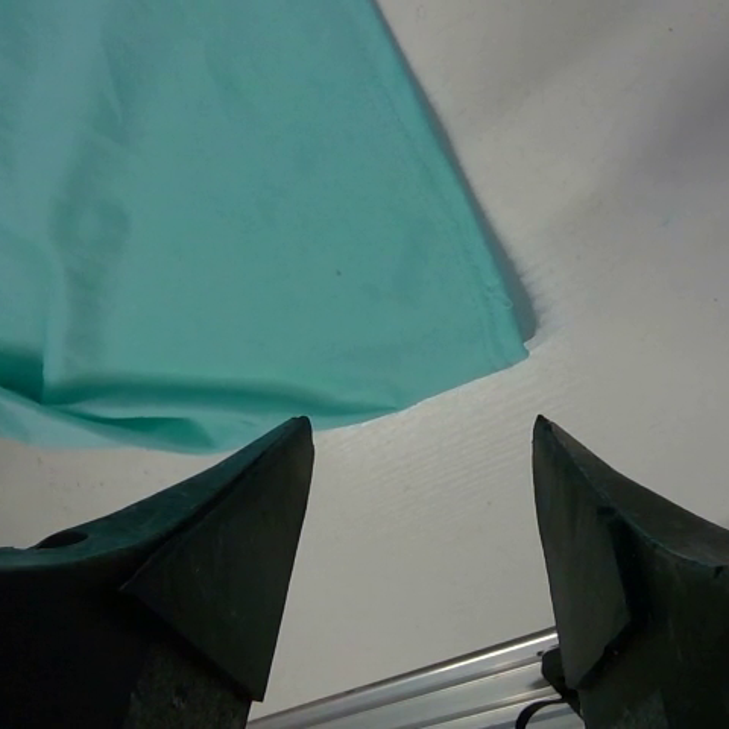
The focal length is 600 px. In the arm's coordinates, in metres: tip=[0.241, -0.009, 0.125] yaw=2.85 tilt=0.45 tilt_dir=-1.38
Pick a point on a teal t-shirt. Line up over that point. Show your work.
Teal t-shirt: pixel (202, 199)
Spot straight below the gripper: (493, 279)
Error right in the picture ≈ -0.130 m
Error up in the picture ≈ 0.029 m
Picture right, in the arm's axes = (cos(yaw), sin(yaw)) = (cos(2.85), sin(2.85)) = (-0.958, 0.287)
Picture up, in the arm's axes = (-sin(yaw), cos(yaw)) = (-0.287, -0.958)
Move = error right × picture right + error up × picture up = -0.130 × (-0.958, 0.287) + 0.029 × (-0.287, -0.958) = (0.116, -0.065) m
New position = tip + move = (0.241, -0.009) + (0.116, -0.065) = (0.357, -0.074) m
Distance to move = √(0.116² + (-0.065)²) = 0.133 m
Already lined up (within 0.02 m)? 0.133 ≥ 0.02, so no
